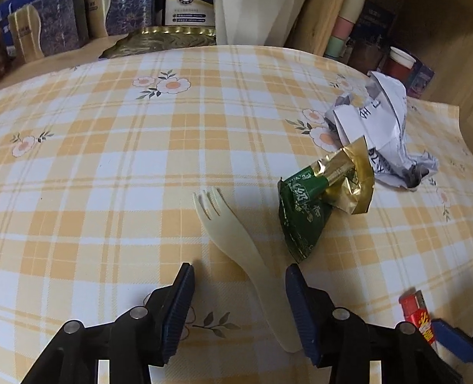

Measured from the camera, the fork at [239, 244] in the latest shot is 0.142 metres away.
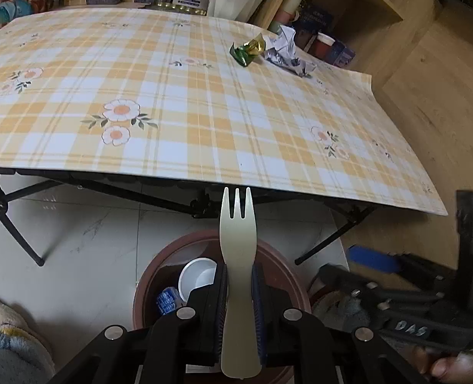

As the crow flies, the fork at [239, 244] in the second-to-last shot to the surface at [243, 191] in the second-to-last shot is 0.041 metres.
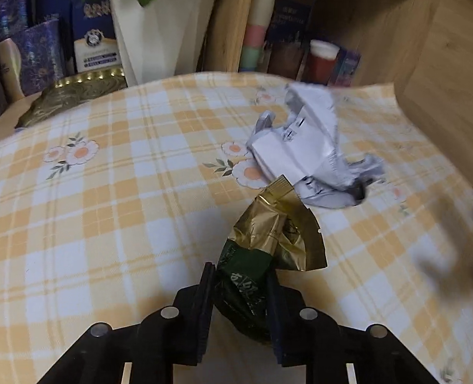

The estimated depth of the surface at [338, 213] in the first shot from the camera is 0.170 metres.
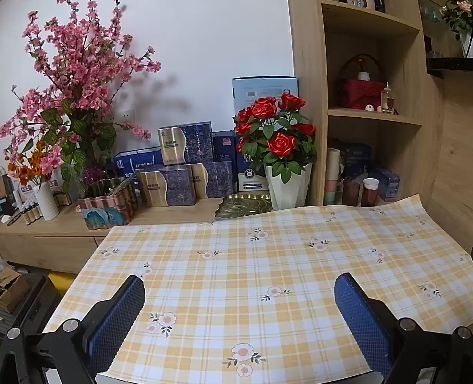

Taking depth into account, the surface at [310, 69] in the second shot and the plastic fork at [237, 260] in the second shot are 0.471 metres apart.
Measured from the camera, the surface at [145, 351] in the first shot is 0.059 metres away.
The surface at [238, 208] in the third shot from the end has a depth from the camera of 0.145 metres.
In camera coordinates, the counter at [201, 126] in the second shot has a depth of 0.236 metres.
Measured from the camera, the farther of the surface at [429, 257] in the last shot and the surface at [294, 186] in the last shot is the surface at [294, 186] in the last shot.
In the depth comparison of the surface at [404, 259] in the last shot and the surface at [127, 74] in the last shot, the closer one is the surface at [404, 259] in the last shot.
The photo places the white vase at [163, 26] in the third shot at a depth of 0.259 metres.
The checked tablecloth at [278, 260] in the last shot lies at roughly 0.582 metres from the camera.
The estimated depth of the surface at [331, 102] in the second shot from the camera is 0.438 metres.
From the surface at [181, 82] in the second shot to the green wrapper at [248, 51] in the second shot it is 0.177 metres.
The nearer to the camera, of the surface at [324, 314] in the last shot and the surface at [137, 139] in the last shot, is the surface at [324, 314] in the last shot.
